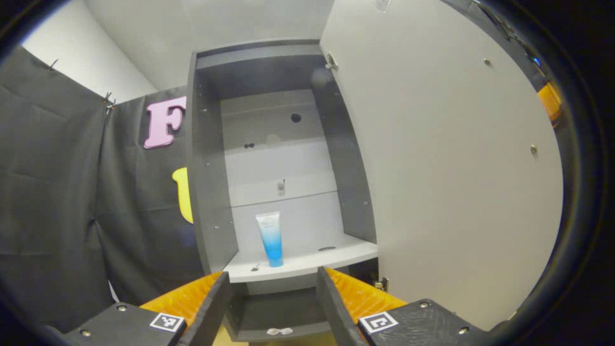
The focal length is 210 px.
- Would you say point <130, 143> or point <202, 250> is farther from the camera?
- Point <130, 143>
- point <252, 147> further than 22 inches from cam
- Yes
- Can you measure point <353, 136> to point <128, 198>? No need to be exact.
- 45 inches
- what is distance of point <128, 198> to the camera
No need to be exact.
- 31 inches
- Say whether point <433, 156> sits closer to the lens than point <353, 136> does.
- Yes
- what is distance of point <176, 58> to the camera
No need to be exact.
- 73 inches
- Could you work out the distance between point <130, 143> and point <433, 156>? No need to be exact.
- 54 inches
